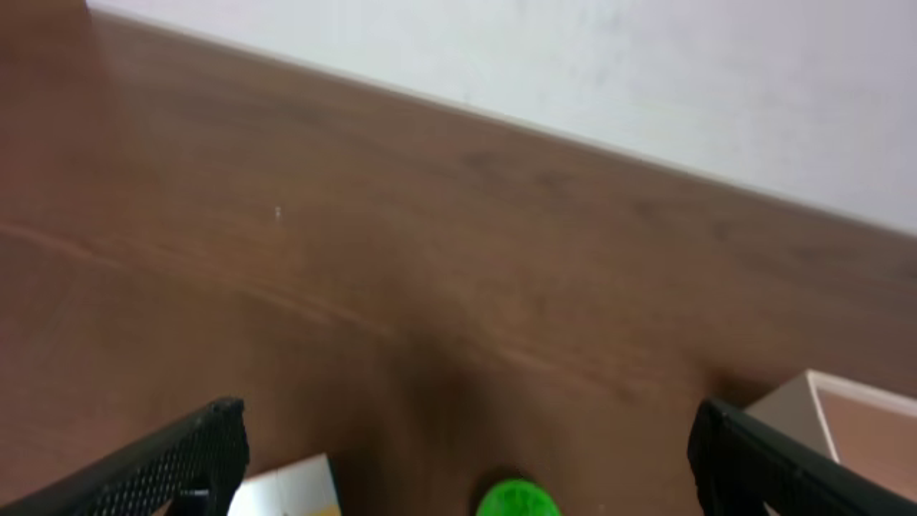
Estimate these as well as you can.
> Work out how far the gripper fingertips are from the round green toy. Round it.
Approximately 21 centimeters.
